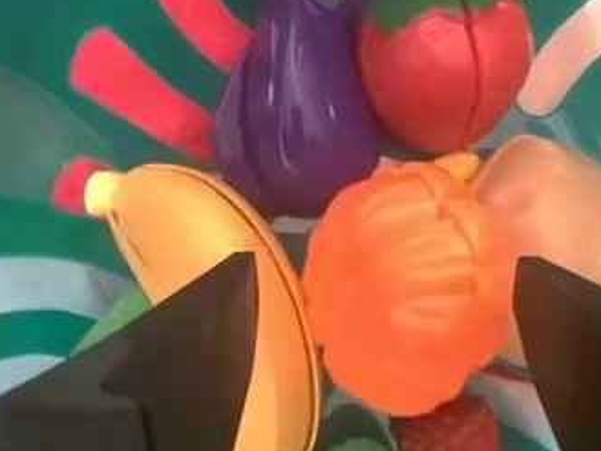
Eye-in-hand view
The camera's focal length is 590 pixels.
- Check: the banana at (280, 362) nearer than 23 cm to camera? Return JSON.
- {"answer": true}
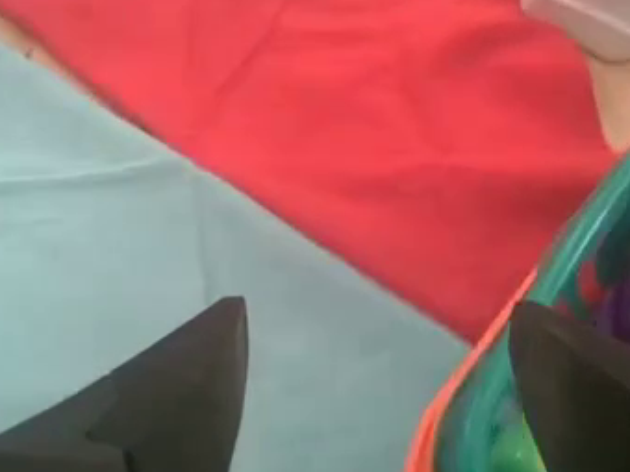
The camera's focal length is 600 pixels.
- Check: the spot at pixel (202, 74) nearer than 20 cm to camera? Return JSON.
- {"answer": false}
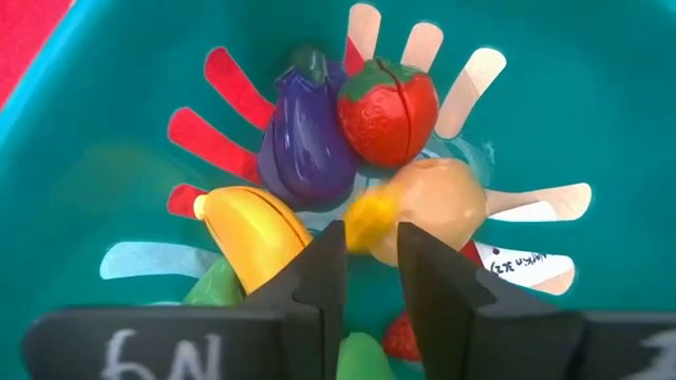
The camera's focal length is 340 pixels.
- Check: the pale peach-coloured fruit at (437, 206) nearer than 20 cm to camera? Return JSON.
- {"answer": true}
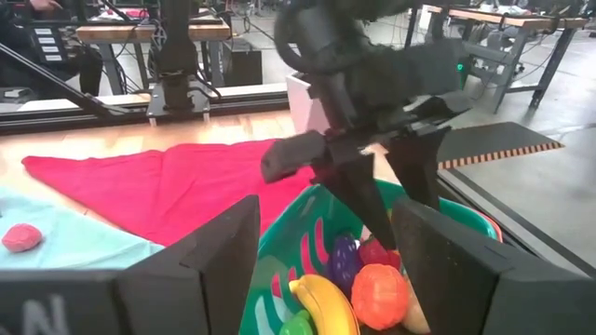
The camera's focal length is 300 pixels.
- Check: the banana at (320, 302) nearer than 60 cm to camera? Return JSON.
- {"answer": true}
